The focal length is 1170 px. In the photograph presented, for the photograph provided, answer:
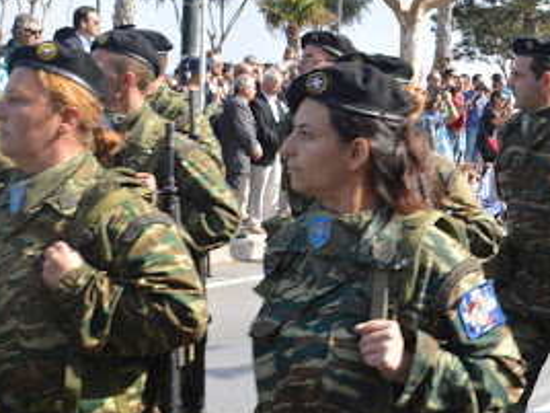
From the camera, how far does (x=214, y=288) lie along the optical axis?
10.8 meters

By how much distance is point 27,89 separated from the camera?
3.43 metres

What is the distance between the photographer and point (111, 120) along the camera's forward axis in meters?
5.72

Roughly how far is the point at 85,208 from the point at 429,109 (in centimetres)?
1313

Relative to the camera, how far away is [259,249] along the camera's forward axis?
13489mm

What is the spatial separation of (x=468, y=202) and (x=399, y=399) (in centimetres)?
260

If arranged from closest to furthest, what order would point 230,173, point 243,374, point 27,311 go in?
point 27,311 → point 243,374 → point 230,173

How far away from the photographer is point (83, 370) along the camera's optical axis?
3.32 m

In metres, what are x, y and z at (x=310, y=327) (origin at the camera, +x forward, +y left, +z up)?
(2.69, -0.08, -0.28)

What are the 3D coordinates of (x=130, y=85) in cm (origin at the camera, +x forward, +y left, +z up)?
(565, 68, 57)

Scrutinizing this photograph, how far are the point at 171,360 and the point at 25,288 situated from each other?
54cm

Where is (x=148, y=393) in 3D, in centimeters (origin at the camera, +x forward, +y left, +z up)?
(361, 38, -57)

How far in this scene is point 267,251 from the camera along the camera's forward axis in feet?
9.68

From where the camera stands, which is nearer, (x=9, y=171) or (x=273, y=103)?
(x=9, y=171)

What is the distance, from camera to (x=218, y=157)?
230 inches

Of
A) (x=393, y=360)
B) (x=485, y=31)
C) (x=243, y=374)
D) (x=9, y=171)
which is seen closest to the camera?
(x=393, y=360)

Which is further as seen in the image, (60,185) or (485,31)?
(485,31)

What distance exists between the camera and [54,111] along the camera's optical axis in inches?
135

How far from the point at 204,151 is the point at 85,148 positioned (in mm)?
1827

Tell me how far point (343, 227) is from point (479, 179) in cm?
1399

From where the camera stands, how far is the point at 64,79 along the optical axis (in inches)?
136

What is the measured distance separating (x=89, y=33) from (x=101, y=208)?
679 cm

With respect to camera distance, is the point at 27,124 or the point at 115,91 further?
the point at 115,91
